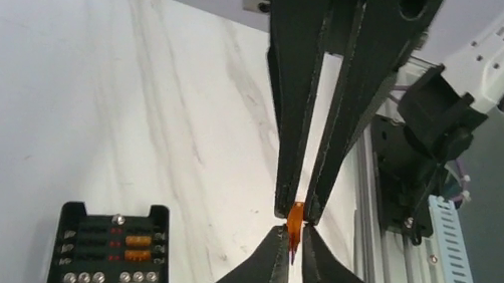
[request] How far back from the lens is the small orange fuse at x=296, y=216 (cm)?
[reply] 14.1 centimetres
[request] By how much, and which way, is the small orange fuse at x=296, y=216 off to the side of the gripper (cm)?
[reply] Right 0.7 centimetres
